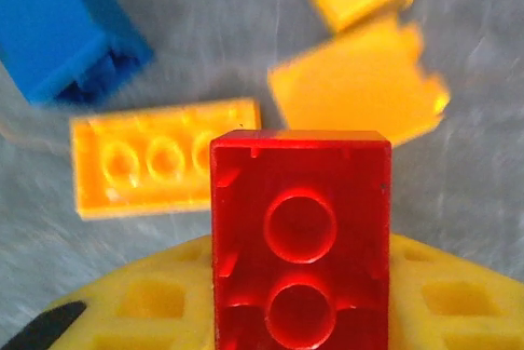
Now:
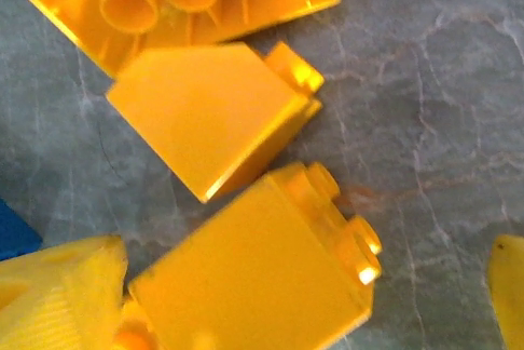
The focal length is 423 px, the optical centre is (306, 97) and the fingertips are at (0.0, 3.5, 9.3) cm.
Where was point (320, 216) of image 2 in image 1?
[418, 61]
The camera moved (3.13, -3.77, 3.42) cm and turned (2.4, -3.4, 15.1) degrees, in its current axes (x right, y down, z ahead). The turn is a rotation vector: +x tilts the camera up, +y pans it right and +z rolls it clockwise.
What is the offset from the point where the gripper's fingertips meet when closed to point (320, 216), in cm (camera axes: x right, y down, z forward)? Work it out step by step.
Same point in image 1: (418, 61)
Lens distortion: small
With the camera's turn undone = (418, 61) rotated by (-2.4, 3.4, -15.1) degrees = (433, 47)
Parallax in y = 47 - 216 = -169 px
Pixels from centre = 47 - 97 = -50 px
Depth = (focal length * move down - pixels from centre * move ahead) / parallax = (423 * (-3.77) - (-50) * 3.42) / (-169) = (-1594.71 - (-171)) / (-169) = -1423.71 / (-169) = 8.4 cm
Right of the camera = (x - centre x) * depth / focal length = (320 - 306) * 8.4 / 423 = 0.3 cm
Down from the camera = (y - centre y) * depth / focal length = (216 - 97) * 8.4 / 423 = 2.4 cm
Offset = (right, down, depth) - fingertips = (0.3, 2.4, 8.4) - (0.0, 3.5, 9.3) = (0.3, -1.1, -0.9) cm
Is that point where the fingertips would close? maybe
